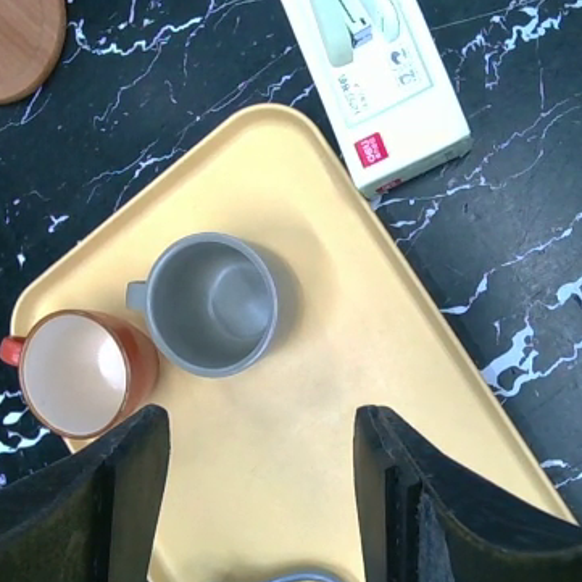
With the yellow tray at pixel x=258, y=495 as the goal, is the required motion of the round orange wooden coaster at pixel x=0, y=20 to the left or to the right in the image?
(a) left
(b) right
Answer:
(b)
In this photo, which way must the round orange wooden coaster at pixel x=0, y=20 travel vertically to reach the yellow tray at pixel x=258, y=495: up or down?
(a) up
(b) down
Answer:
(b)
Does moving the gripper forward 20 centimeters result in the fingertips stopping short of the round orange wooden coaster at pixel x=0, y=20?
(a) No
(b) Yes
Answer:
(b)
